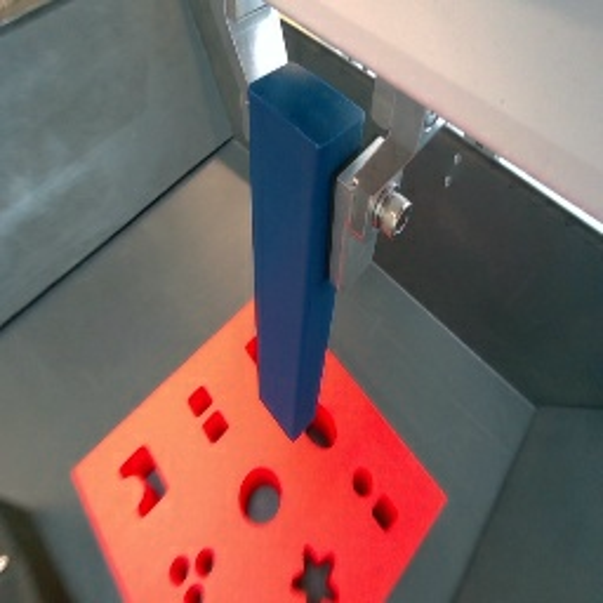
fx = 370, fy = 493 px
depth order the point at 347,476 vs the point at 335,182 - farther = The point at 347,476.
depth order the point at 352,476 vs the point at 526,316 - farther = The point at 526,316.
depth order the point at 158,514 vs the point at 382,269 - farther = The point at 382,269.
